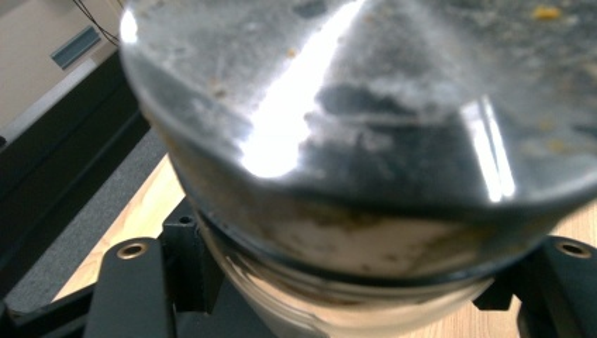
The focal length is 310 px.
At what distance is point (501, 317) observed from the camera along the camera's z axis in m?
0.272

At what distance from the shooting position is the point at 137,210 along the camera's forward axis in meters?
0.422

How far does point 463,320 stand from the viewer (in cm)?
28.4

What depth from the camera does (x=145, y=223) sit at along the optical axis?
408 mm

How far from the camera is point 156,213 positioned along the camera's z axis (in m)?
0.414

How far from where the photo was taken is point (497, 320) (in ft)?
0.900
